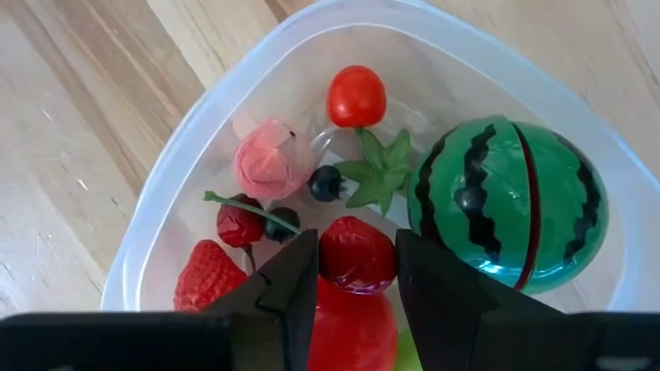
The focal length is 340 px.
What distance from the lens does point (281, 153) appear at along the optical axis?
121 millimetres

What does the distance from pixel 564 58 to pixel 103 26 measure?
220mm

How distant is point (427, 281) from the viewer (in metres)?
0.079

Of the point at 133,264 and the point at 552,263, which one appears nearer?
the point at 552,263

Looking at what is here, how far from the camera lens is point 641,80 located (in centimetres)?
16.3

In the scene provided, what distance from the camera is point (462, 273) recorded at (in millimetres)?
74

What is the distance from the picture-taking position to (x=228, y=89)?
0.155 metres

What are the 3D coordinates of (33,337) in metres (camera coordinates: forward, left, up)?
(0.035, 0.031, -0.015)

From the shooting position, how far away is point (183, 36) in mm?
155

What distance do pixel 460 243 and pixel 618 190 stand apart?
124 mm

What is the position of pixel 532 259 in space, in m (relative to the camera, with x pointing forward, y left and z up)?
(0.095, -0.057, -0.020)

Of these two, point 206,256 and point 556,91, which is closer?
point 206,256

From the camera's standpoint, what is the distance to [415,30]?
0.513 ft

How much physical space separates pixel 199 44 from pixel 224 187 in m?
0.068

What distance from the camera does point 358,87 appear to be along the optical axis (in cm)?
13.4

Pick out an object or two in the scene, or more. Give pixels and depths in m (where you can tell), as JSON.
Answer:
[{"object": "small red tomato", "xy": [357, 95], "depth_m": 0.133}, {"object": "red fruit", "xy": [355, 253], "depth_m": 0.100}, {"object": "striped melon", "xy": [506, 201], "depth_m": 0.095}, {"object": "clear tupperware", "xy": [169, 164]}, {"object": "strawberry", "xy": [204, 277], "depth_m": 0.123}]

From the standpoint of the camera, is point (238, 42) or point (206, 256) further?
point (238, 42)

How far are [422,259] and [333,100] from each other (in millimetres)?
79
